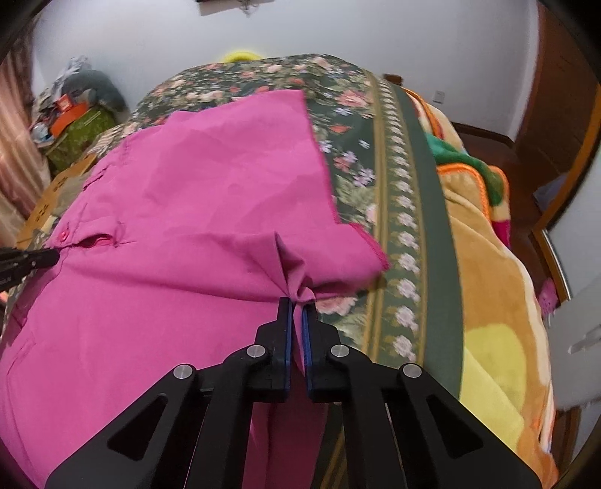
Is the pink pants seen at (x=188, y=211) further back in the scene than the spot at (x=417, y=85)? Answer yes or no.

No.

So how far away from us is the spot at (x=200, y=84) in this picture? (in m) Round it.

0.44 m.

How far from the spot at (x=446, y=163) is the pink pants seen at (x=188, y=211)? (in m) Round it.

0.27 m.

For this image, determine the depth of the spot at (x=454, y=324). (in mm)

121 mm.

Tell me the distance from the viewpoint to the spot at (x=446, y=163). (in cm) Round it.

21 cm.

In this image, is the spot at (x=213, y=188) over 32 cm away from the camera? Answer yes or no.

No.

